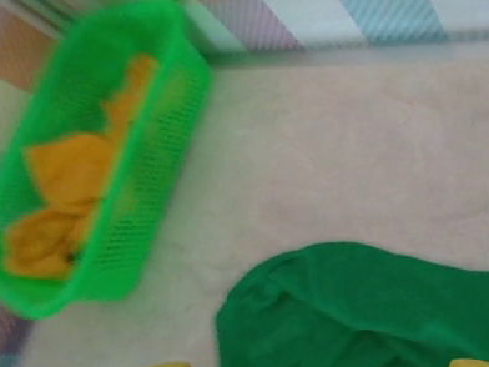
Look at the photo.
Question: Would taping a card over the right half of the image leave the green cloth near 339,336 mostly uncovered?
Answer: no

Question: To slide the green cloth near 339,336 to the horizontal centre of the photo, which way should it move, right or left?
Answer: left

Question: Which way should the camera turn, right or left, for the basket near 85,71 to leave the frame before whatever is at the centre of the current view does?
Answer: right

